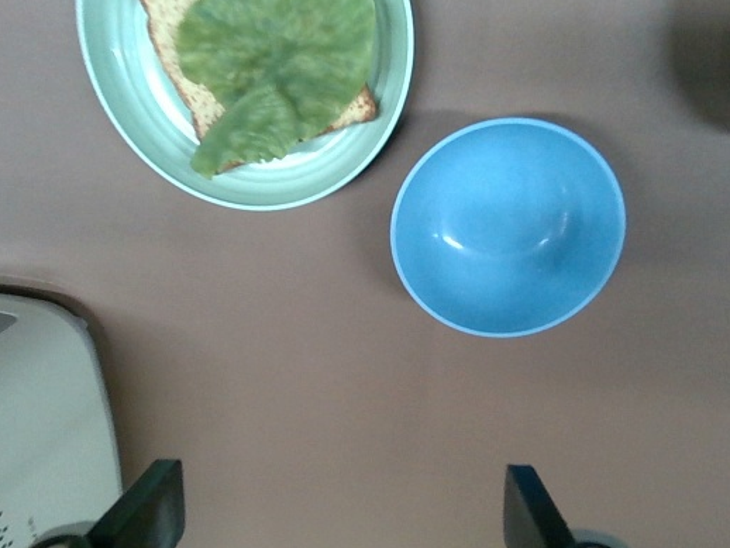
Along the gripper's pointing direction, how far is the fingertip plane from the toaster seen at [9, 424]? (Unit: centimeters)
Ignoring sideways offset, the toaster seen at [9, 424] is ahead of the fingertips along the gripper's axis by 17.9 cm.
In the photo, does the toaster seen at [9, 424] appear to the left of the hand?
yes
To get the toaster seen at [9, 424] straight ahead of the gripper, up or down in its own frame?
For pointing at the toaster seen at [9, 424], the required vertical shift in the gripper's own frame is down.
